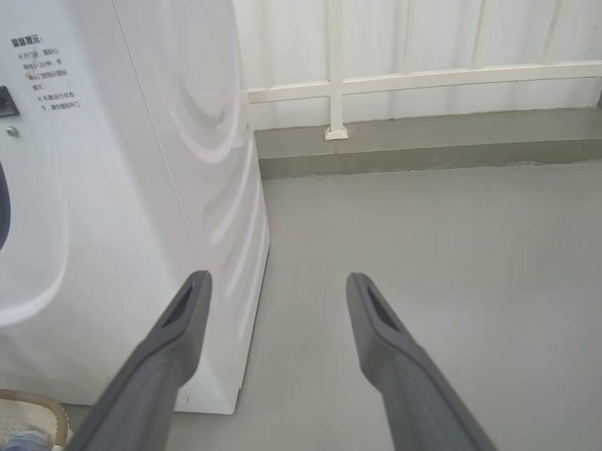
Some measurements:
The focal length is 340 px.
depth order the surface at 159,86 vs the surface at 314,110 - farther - The surface at 314,110.
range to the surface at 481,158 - 0.979 metres.
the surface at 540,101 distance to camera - 1.095 metres.
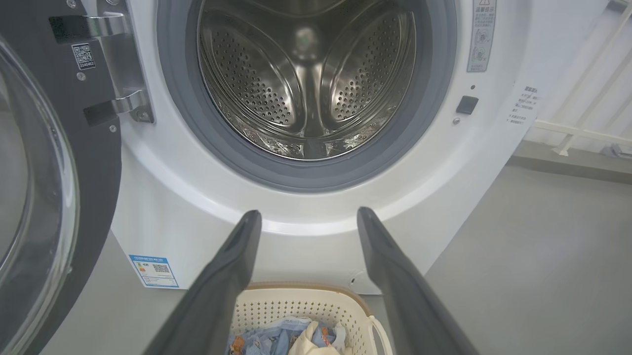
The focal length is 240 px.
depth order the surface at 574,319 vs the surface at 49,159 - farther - The surface at 574,319.
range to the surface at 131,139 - 0.292 metres.
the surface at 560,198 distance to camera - 1.042 metres.
